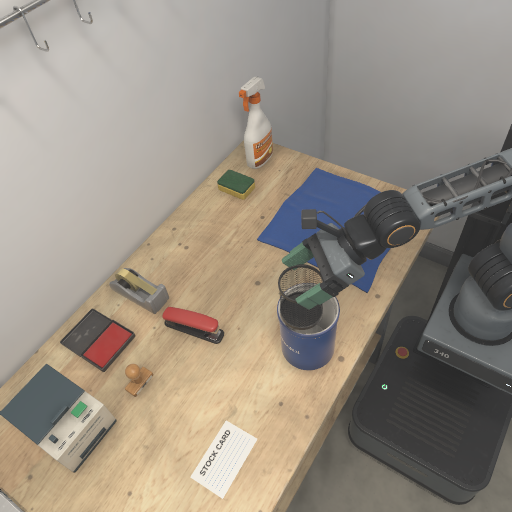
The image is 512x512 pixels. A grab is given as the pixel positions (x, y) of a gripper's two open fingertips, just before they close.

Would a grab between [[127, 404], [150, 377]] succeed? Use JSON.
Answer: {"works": false, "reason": "misses"}

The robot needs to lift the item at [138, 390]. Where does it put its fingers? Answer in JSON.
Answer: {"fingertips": [[124, 384], [145, 365]]}

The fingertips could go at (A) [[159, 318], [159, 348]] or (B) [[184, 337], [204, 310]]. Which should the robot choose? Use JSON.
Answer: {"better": "B", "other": "misses"}

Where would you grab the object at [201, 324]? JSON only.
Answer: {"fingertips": [[188, 338], [194, 310]]}

